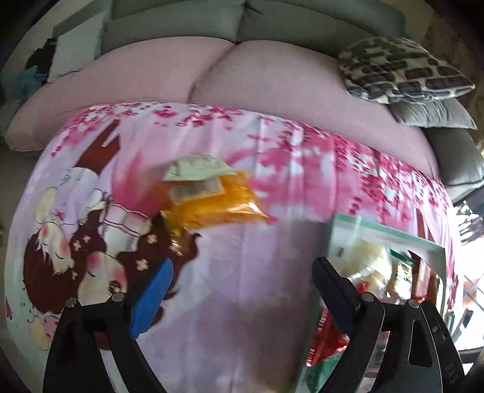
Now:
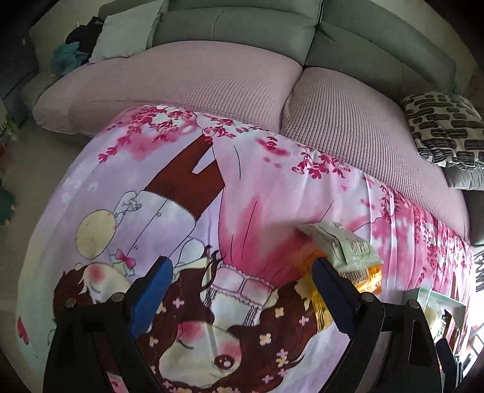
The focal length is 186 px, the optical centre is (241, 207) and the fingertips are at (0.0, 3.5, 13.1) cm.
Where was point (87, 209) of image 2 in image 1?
[42, 191]
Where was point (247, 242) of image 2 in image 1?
[129, 184]
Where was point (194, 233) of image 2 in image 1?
[97, 185]
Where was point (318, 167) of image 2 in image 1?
[205, 118]
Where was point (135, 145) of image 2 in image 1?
[72, 140]
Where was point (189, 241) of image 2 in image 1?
[94, 191]
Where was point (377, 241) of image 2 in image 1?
[268, 168]
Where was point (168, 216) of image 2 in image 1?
[83, 179]
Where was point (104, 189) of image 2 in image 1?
[52, 174]
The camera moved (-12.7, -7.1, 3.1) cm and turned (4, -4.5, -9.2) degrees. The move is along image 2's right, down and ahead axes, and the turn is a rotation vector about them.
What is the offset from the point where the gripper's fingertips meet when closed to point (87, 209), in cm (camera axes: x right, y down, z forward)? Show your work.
In image 1: (42, 191)
Lens distortion: too large to triangulate
Depth: about 17.7 cm
Right of the camera: about -19.6 cm
Down from the camera: about 0.2 cm
From the fingertips = (right, down, depth) - fingertips = (-19.6, 0.2, 17.7) - (0.0, 3.5, 13.1) = (-19.6, -3.3, 4.6) cm
If I closed now, would that point be between the fingertips? no
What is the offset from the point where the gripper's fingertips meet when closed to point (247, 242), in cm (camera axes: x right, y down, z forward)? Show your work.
In image 1: (129, 184)
Lens distortion: too large to triangulate
Depth: about 18.8 cm
Right of the camera = (x - centre x) * depth / focal length = (247 - 241) * 18.8 / 186 = 0.6 cm
Down from the camera = (y - centre y) * depth / focal length = (242 - 207) * 18.8 / 186 = 3.5 cm
From the fingertips = (right, down, depth) - fingertips = (0.6, 3.5, 18.8) - (0.0, 3.5, 13.1) = (0.6, 0.0, 5.7) cm
If I closed now, would that point be between the fingertips? no
